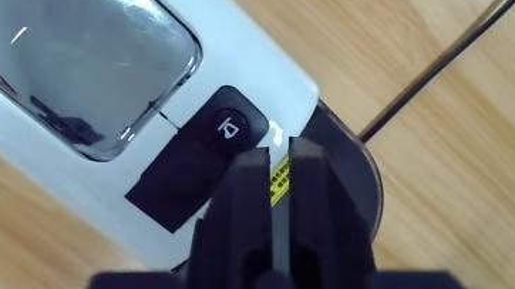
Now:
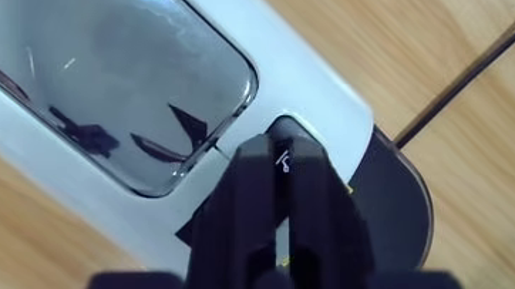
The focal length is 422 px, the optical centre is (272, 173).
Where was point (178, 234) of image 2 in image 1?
[127, 196]
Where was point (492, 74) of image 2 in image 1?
[456, 68]
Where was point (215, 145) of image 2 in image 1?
[160, 112]
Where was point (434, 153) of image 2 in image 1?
[401, 143]
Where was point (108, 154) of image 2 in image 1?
[60, 119]
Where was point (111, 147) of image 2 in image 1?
[62, 113]
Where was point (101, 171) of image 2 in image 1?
[55, 135]
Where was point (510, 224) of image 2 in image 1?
[475, 213]
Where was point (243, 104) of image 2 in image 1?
[187, 74]
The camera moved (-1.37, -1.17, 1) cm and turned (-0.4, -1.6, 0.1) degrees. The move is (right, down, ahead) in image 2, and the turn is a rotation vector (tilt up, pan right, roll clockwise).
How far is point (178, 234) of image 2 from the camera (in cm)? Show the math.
Match in image 1: (127, 196)
Lens distortion: small
Without the rotation = (127, 196) rotated by (0.4, 1.6, -0.1) degrees = (140, 193)
Shift in y = 193 - 234 = -41 px
Pixels from centre = 193 - 173 = 20 px
Depth = (focal length × move down - pixels from centre × move ahead) / shift = (422 × (-1.17) - 20 × 1) / (-41) = (-493.74 - 20) / (-41) = -513.74 / (-41) = 12.5 cm
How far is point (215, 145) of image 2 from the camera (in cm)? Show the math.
Match in image 1: (160, 112)
Lens distortion: small
Without the rotation = (160, 112) rotated by (0.4, 1.6, -0.1) degrees = (172, 110)
Shift in x = 172 - 215 = -43 px
Pixels from centre = 172 - 272 = -100 px
Depth = (focal length × move right - pixels from centre × move ahead) / shift = (422 × (-1.37) - (-100) × 1) / (-43) = (-578.14 - (-100)) / (-43) = -478.14 / (-43) = 11.1 cm
